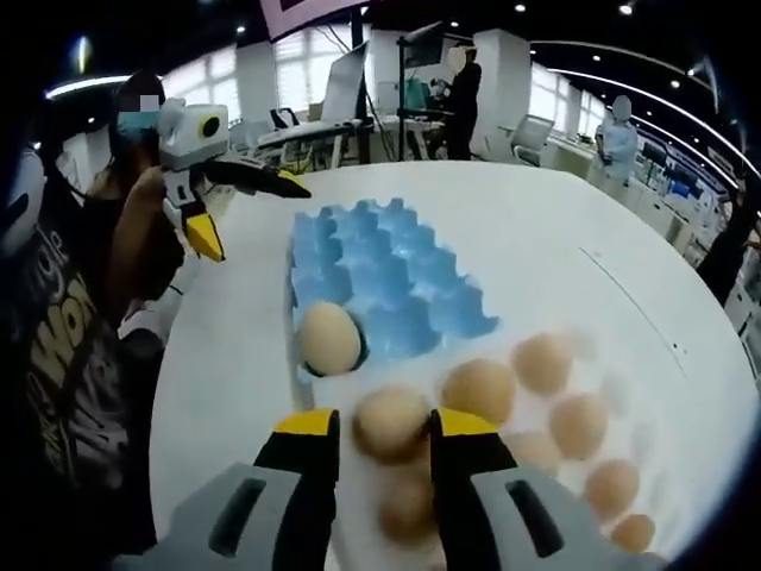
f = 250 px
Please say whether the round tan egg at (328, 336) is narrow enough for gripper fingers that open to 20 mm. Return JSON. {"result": false}
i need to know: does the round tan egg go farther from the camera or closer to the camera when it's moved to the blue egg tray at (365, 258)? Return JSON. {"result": "farther"}
